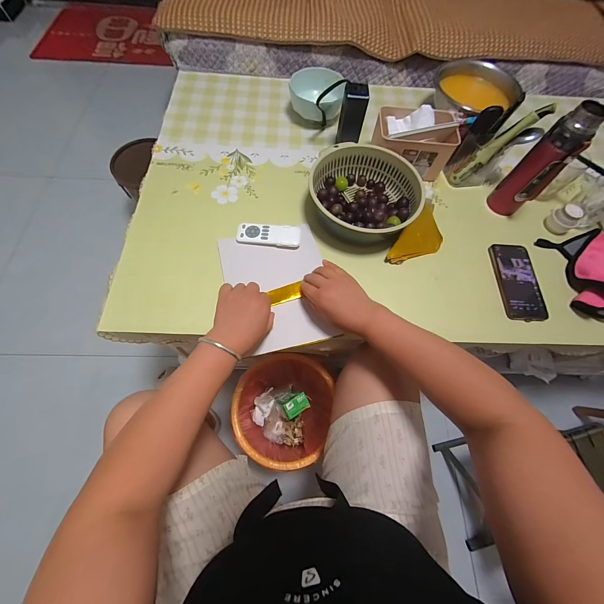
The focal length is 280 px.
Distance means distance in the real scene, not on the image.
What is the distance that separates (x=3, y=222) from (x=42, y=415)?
2.857 feet

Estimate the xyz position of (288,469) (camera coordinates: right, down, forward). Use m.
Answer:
(-0.030, 0.363, 0.604)

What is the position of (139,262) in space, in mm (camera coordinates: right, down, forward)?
(-314, -76, 537)

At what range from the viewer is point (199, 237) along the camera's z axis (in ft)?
1.888

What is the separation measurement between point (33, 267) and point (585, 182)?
5.987 feet

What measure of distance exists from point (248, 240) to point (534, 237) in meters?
0.621

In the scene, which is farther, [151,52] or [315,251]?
[151,52]

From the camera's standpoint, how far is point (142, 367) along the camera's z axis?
118.8cm

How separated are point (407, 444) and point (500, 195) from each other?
572mm

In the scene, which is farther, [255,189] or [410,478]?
[255,189]

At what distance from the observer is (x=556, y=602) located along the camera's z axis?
0.619 feet

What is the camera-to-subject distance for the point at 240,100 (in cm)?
75.2

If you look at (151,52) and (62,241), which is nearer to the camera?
(62,241)

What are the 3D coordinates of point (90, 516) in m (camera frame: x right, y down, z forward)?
(-0.190, 0.193, 0.250)

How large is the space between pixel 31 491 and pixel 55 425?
8.32 inches

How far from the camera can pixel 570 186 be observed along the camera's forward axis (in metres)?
0.695

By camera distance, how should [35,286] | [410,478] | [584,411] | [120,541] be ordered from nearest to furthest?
[120,541] < [410,478] < [584,411] < [35,286]

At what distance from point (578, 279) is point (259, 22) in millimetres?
1346

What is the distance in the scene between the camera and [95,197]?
4.250 ft

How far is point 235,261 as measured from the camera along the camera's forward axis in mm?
532

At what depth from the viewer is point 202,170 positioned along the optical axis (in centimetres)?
63.9

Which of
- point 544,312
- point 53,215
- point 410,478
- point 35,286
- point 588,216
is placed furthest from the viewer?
point 53,215

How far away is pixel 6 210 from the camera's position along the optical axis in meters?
1.209
